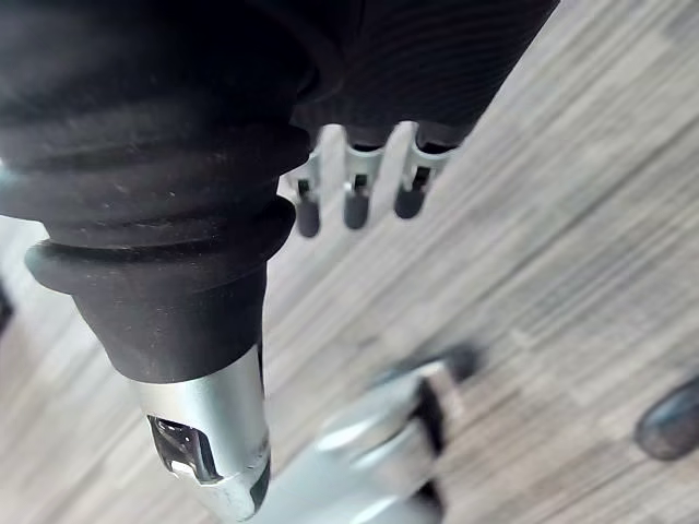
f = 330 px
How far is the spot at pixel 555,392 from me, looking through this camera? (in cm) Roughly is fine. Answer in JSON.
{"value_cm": 46}
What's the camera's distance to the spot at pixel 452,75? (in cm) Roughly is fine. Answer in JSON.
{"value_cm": 6}
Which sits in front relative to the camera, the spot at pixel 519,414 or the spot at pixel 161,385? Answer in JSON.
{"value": "spot at pixel 161,385"}
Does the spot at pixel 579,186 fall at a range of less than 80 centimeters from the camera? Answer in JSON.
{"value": true}
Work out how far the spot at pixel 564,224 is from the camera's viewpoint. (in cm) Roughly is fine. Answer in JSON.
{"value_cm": 45}
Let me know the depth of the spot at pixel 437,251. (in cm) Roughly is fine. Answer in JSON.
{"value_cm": 51}
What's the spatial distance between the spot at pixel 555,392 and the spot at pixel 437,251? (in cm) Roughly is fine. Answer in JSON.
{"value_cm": 25}
